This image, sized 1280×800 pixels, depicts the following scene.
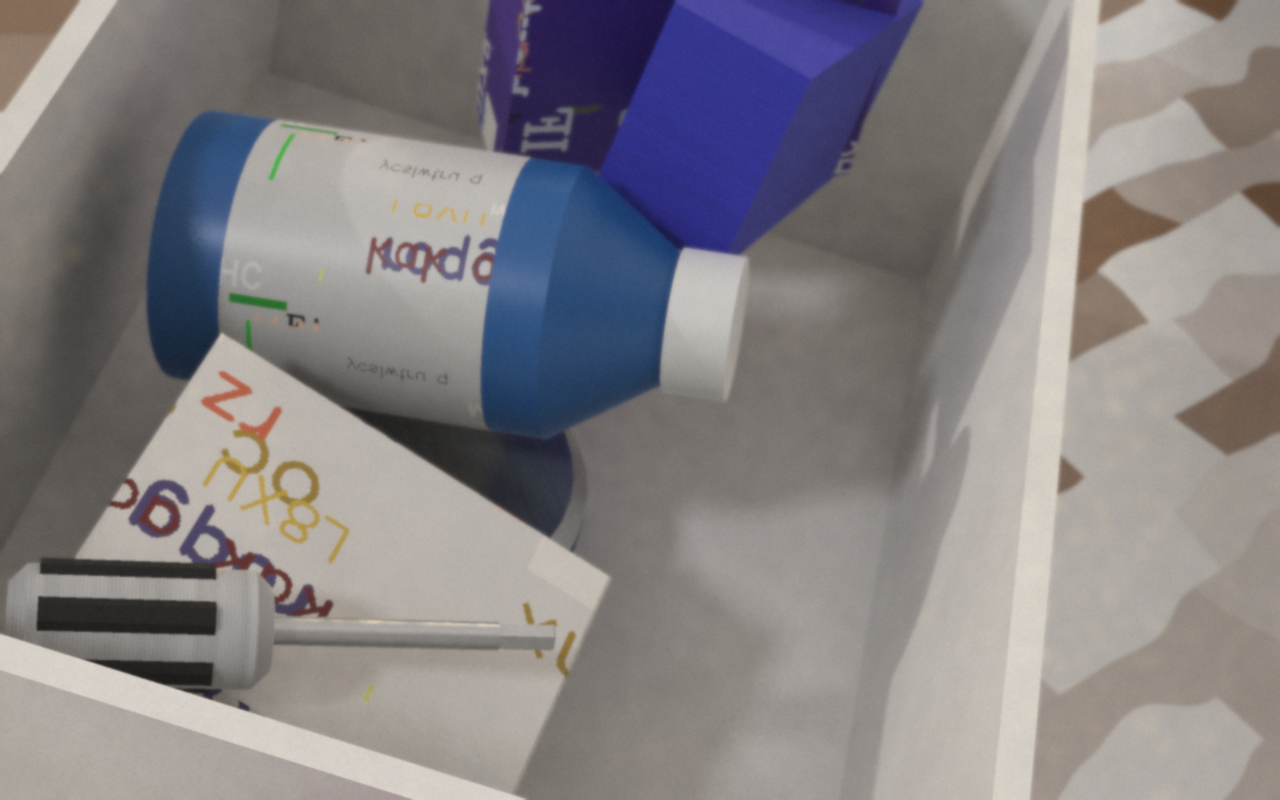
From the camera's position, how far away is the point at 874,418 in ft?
1.899

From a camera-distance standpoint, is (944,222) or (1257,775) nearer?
(1257,775)

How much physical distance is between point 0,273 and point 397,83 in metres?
0.212

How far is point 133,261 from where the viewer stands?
524 millimetres

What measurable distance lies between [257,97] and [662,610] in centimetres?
19.2

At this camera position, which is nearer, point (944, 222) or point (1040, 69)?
point (1040, 69)

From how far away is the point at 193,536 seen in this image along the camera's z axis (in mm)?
408

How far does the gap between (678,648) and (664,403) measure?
7.7 centimetres

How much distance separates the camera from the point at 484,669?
0.422 meters

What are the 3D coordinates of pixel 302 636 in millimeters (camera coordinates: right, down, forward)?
(-58, 41, 389)

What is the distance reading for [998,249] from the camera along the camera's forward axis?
51.3cm

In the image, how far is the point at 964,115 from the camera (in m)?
0.582

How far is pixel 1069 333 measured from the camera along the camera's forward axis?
435mm

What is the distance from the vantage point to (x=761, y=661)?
1.686 ft

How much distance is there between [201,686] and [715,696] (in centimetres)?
15.2

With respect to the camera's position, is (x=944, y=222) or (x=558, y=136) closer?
(x=558, y=136)

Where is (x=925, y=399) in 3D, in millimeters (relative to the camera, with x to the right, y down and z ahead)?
(69, 0, 551)
